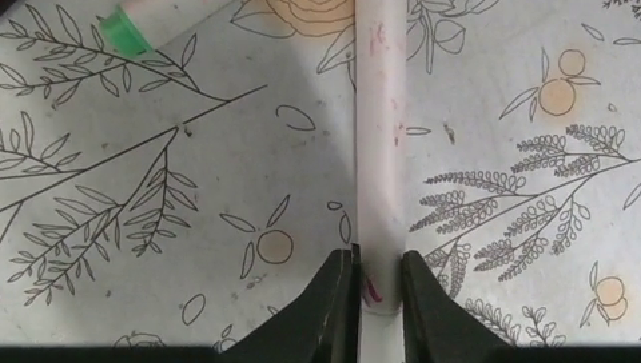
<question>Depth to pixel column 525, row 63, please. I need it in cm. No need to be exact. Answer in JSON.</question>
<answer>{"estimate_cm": 16}</answer>
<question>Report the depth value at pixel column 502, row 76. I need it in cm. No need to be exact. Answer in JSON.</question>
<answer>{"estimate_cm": 16}</answer>
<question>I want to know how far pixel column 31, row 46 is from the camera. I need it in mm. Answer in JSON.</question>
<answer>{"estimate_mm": 144}</answer>
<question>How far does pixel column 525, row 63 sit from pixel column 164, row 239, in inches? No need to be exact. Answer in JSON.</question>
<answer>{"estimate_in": 4}</answer>
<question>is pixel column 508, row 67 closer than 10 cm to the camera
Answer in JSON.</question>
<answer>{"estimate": false}</answer>
